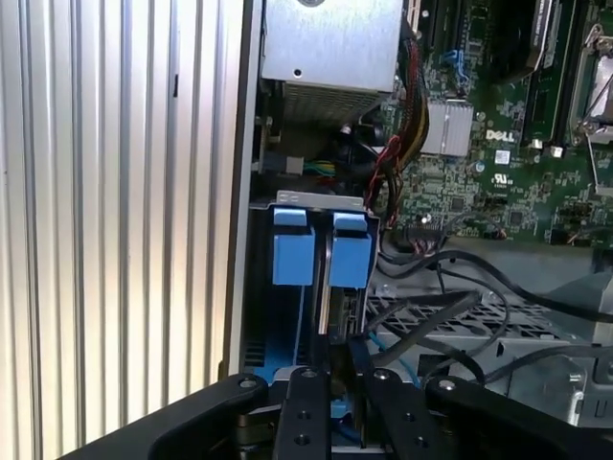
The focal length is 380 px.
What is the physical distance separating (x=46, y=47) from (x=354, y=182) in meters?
0.276

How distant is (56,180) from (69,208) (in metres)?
0.026

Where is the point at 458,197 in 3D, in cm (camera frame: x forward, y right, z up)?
(33.6, 13.6, 3.3)

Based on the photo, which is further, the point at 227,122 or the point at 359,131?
the point at 227,122

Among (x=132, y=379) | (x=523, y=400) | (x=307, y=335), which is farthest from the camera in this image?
(x=132, y=379)

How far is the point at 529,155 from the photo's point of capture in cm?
33.7

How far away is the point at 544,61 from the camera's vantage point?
31.3 centimetres

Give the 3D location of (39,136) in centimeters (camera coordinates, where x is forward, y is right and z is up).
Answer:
(31.9, -22.6, 8.4)

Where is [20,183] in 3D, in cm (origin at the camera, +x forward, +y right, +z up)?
(32.3, -24.6, 4.4)

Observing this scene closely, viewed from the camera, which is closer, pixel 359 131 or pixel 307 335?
pixel 307 335

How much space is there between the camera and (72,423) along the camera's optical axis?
35.5cm

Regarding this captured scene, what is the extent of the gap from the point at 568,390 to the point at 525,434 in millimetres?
183

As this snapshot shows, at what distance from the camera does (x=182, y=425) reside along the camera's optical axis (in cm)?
8.3

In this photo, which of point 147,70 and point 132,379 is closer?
point 147,70

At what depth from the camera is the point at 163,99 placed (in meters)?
0.327

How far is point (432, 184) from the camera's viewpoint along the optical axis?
0.332 meters

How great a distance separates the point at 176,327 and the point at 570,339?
329 millimetres

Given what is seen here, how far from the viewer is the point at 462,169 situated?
33.3 cm

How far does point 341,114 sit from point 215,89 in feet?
0.475

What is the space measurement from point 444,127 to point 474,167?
44mm

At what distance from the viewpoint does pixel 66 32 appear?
0.308 meters

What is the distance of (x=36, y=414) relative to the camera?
0.354 m

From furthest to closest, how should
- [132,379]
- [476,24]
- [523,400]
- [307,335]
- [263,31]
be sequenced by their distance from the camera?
[132,379] → [476,24] → [523,400] → [307,335] → [263,31]
